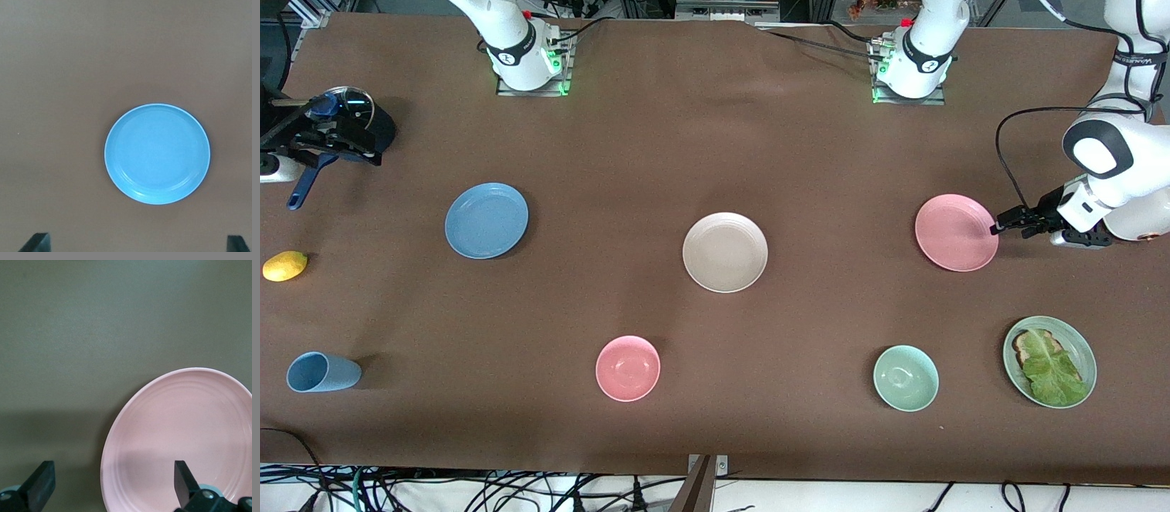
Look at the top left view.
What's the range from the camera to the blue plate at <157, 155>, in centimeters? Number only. 57.8
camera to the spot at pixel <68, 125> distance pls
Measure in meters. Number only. 0.593
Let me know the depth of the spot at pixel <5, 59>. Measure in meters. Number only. 0.582
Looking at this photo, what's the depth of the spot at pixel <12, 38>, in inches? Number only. 22.5
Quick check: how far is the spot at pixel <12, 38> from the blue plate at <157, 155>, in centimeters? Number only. 34.2
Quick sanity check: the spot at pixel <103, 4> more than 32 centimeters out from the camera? Yes.
